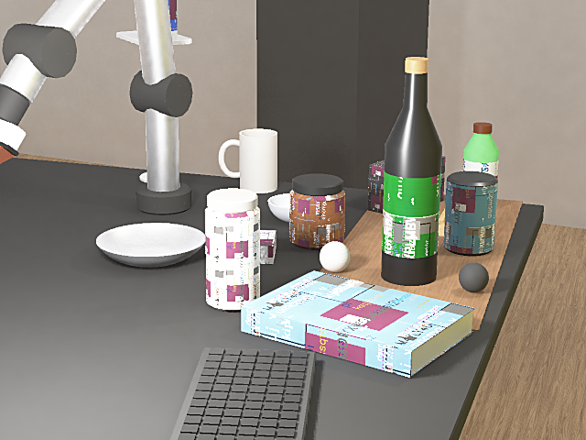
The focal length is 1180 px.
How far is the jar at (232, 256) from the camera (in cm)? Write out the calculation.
True size: about 15.5 cm
Edges: (232, 189), (232, 312)
Size in the image = 312 - 189 = 123 px
Depth = focal length * true size / size in the image = 1180 * 15.5 / 123 = 148.7 cm
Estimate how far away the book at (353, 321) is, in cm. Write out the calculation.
True size: about 24.6 cm
Edges: (256, 299), (453, 345)
Size in the image = sqrt((453 - 256)^2 + (345 - 299)^2) = 202 px
Depth = focal length * true size / size in the image = 1180 * 24.6 / 202 = 143.7 cm
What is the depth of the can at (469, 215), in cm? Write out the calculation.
True size: about 12.2 cm
Edges: (468, 255), (472, 172)
Size in the image = sqrt((472 - 468)^2 + (255 - 172)^2) = 83 px
Depth = focal length * true size / size in the image = 1180 * 12.2 / 83 = 173.4 cm
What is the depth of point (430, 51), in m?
4.47
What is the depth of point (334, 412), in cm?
123.4
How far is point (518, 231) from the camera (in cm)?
183.8
